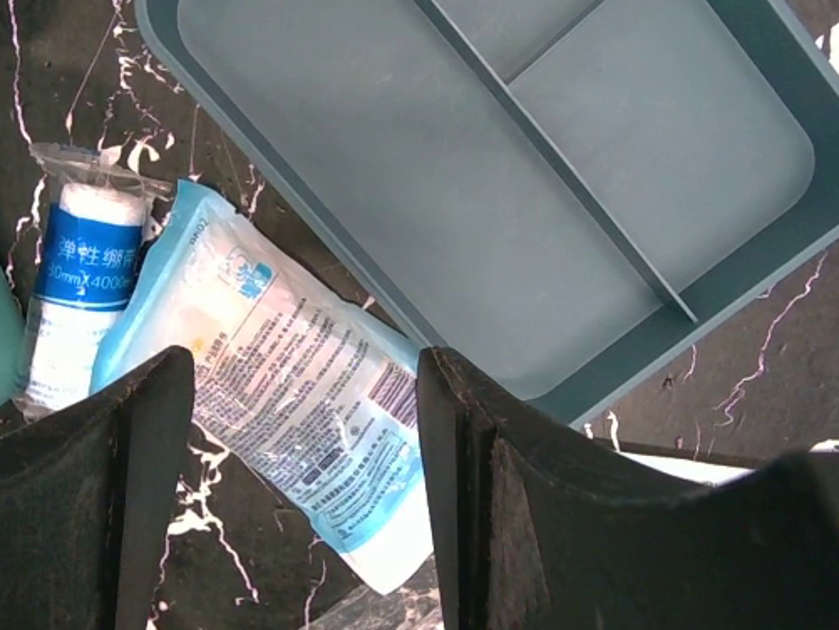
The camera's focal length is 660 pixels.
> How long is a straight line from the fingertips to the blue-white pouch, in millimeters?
about 94 mm
